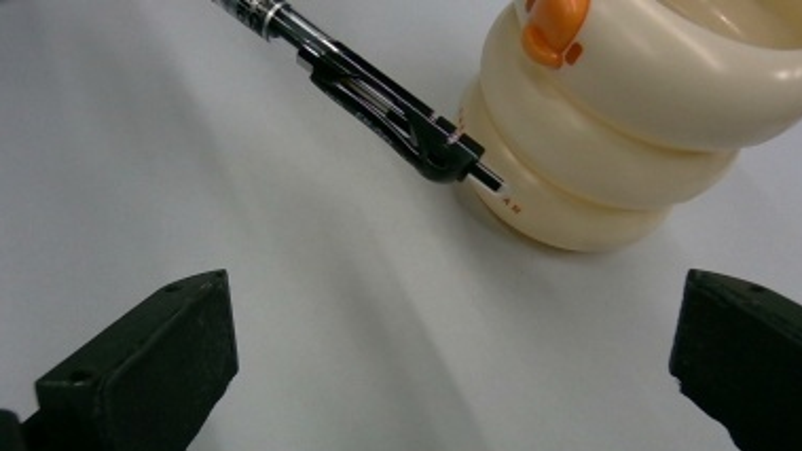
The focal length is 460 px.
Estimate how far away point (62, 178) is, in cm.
16.3
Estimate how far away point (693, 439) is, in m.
0.172
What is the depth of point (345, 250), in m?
0.175
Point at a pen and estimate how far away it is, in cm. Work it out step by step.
Position in the image: (434, 145)
Edge pixels: (347, 109), (377, 70)
Apparent size = √((377 − 347)² + (109 − 70)²) = 49 px
Physical size ≈ 1.2 cm
Depth = focal length × physical size / apparent size = 460 × 1.2 / 49 = 11.3 cm
